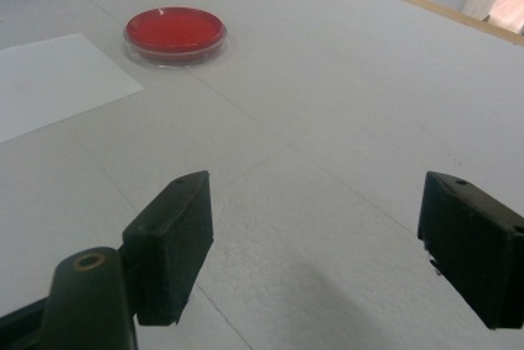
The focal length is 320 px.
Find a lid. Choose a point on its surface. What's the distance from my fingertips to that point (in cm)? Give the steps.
Where the fingertips would meet: at (312, 193), depth ≈ 11.2 cm
Lid: at (169, 29), depth ≈ 25.4 cm
Ahead = object depth - fingertip depth = 25.4 - 11.2 = 14.2 cm
Right of the fingertips ≈ -10.4 cm
Down from the fingertips ≈ -12.3 cm
Straight-line distance = sqrt(ahead^2 + right^2 + down^2) = sqrt(14.2^2 + (-10.4)^2 + (-12.3)^2) = 21.5 cm
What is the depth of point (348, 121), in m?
0.216
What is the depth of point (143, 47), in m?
0.233
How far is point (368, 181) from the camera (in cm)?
18.0
